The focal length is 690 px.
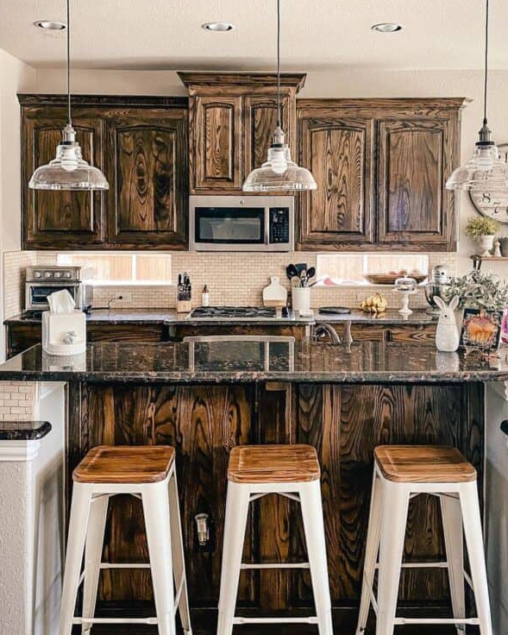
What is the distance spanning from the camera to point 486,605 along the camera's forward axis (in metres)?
2.26

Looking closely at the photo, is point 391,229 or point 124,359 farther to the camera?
point 391,229

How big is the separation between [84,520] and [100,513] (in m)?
0.33

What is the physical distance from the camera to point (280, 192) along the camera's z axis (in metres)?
4.82

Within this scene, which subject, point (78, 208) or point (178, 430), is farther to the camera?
point (78, 208)

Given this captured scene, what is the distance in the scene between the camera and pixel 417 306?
17.4 feet

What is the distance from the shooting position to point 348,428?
271 cm

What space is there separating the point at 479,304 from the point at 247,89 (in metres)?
2.70

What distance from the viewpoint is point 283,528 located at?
2733 millimetres

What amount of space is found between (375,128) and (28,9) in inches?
94.8

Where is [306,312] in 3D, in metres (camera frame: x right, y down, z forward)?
(0.38, -0.04, 4.96)

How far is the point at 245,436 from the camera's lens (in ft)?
8.86

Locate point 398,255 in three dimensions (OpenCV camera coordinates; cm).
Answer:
(112, -48, 530)

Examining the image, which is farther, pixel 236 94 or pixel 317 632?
pixel 236 94

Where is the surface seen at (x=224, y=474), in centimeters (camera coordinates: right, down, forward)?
(-11, 60, 274)

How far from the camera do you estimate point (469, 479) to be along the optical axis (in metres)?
2.27

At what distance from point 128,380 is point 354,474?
96 cm

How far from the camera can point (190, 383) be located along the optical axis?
2.69 meters

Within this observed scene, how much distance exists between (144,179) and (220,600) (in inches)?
131

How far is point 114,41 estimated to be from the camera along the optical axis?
14.3ft

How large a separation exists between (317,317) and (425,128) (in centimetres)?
155
